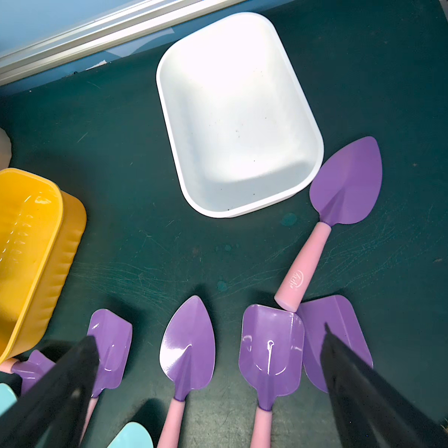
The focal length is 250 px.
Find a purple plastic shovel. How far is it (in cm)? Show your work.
Pixel: (345, 187)
Endpoints: (277, 303), (375, 140)
Apparent span = sqrt((375 - 277)**2 + (303 - 140)**2) = 190 px
Actual span ~ 21.4 cm
Distance from the camera = focal length * actual span / apparent span = 250 * 21.4 / 190 = 28.2 cm
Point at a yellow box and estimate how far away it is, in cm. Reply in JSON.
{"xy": [16, 248], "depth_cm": 42.0}
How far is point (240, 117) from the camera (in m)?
0.366
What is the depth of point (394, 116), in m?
0.315
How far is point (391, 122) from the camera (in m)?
0.314
